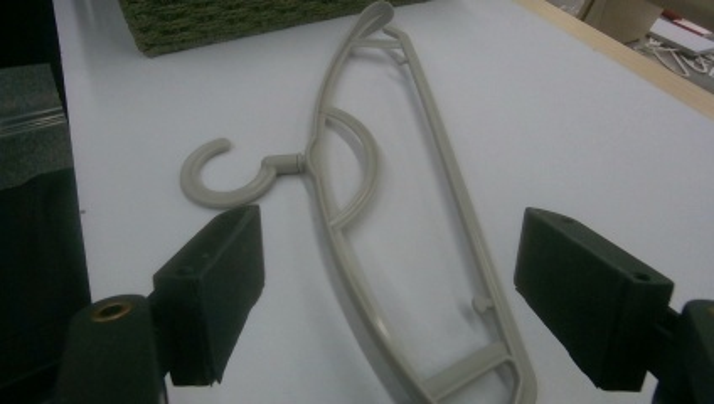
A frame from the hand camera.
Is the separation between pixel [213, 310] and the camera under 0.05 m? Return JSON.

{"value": false}

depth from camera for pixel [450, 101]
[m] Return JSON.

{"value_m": 0.324}

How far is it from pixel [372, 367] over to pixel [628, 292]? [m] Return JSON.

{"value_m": 0.141}

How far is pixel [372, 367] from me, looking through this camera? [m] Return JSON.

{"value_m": 0.183}

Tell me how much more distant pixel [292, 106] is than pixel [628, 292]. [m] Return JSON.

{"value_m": 0.238}

